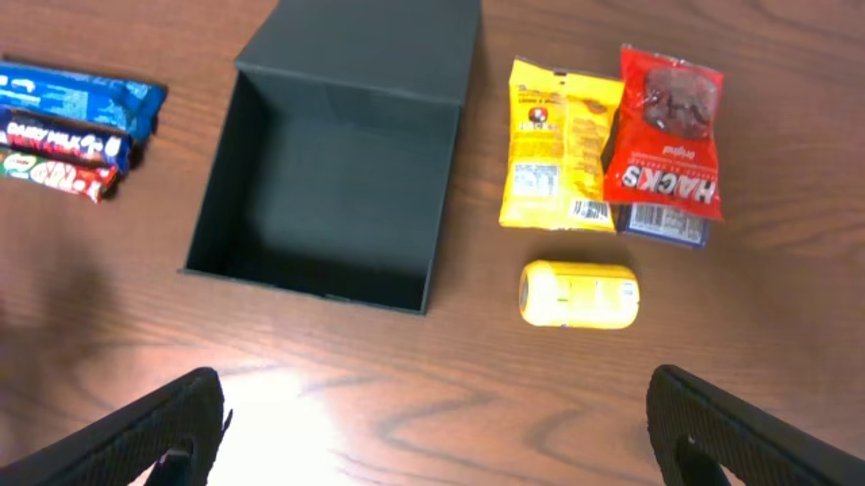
- From the viewpoint of the camera, is the blue packet at 656,222 to the right or left of the box at 319,218?
= right
- What vertical direction in the picture is the yellow snack packet at 562,101 from the blue packet at 656,222, up or down?
= up
- In the picture, do the jaws of the gripper sit to the left or to the right of the yellow snack packet at 562,101?
= left
